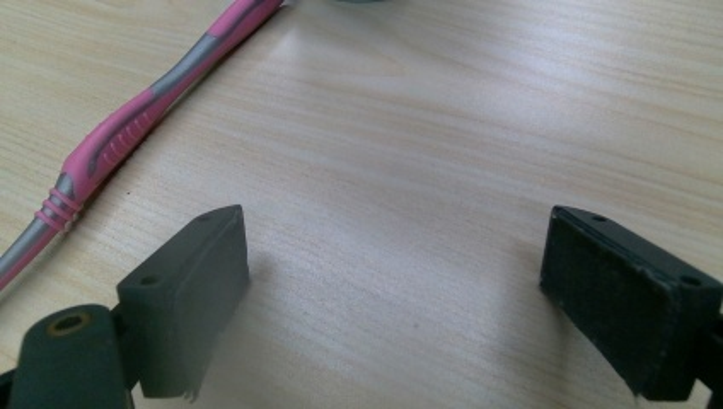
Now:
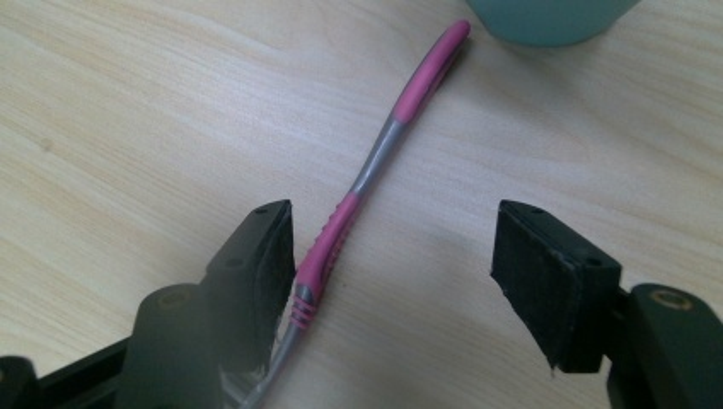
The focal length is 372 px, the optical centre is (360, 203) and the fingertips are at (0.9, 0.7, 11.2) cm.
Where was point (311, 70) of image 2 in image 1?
[146, 20]
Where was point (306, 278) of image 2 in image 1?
[70, 168]
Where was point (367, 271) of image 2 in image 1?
[160, 177]
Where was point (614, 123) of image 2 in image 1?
[425, 49]
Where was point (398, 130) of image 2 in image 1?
[213, 44]
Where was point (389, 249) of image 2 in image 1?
[191, 155]
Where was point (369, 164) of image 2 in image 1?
[177, 67]
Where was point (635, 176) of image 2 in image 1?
[447, 85]
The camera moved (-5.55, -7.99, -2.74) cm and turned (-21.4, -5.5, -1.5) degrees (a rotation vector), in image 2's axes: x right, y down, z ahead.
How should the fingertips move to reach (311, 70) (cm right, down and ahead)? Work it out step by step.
Match in image 1: (146, 20)
Lens distortion: small
With the camera's turn undone = (146, 20) rotated by (21.4, 5.5, 1.5) degrees = (141, -191)
Disparity in y = -191 − 70 = -261 px
Pixels from centre = -191 − 203 = -394 px
Depth = (focal length × move down − pixels from centre × move ahead) ÷ disparity = (372 × (-7.99) − (-394) × (-2.74)) ÷ (-261) = (-2972.28 − 1079.56) ÷ (-261) = -4051.84 ÷ (-261) = 15.5 cm
Right of the camera = (x − centre x) × depth ÷ focal length = (311 − 360) × 15.5 ÷ 372 = -2.0 cm
Down from the camera = (y − centre y) × depth ÷ focal length = (70 − 203) × 15.5 ÷ 372 = -5.5 cm
Offset = (right, down, depth) − fingertips = (-2.0, -5.5, 15.5) − (0.9, 0.7, 11.2) = (-2.9, -6.2, 4.3) cm
Would the fingertips close on that exact spot? no
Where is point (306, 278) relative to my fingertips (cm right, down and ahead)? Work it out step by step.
Match in image 1: (70, 168)
Lens distortion: small
With the camera's turn undone = (70, 168) rotated by (21.4, 5.5, 1.5) degrees = (98, 16)
Disparity in y = 16 − 278 = -262 px
Pixels from centre = 16 − 203 = -187 px
Depth = (focal length × move down − pixels from centre × move ahead) ÷ disparity = (372 × (-7.99) − (-187) × (-2.74)) ÷ (-262) = (-2972.28 − 512.38) ÷ (-262) = -3484.66 ÷ (-262) = 13.3 cm
Right of the camera = (x − centre x) × depth ÷ focal length = (306 − 360) × 13.3 ÷ 372 = -1.9 cm
Down from the camera = (y − centre y) × depth ÷ focal length = (278 − 203) × 13.3 ÷ 372 = 2.7 cm
Offset = (right, down, depth) − fingertips = (-1.9, 2.7, 13.3) − (0.9, 0.7, 11.2) = (-2.8, 2.0, 2.1) cm
Would the fingertips close on that exact spot? no
